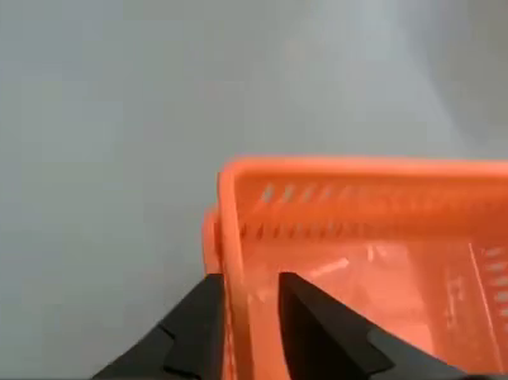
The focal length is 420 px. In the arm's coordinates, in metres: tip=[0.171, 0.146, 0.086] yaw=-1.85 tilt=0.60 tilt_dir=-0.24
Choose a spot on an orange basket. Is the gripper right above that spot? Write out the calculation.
Orange basket: pixel (414, 285)
Spot straight below the gripper: (251, 307)
Gap right in the image ~ 0.073 m
Gap up in the image ~ 0.011 m
Image right, in the arm's axes = (cos(yaw), sin(yaw)) = (cos(-1.85), sin(-1.85)) = (-0.276, -0.961)
Image up, in the arm's axes = (-sin(yaw), cos(yaw)) = (0.961, -0.276)
Move = gap right * image right + gap up * image up = 0.073 * (-0.276, -0.961) + 0.011 * (0.961, -0.276) = (-0.010, -0.073) m
Target = tip + move = (0.171, 0.146) + (-0.010, -0.073) = (0.161, 0.073) m
Distance to move = sqrt((-0.010)**2 + (-0.073)**2) = 0.074 m
Lined up (within 0.02 m)? 0.074 >= 0.02, so no
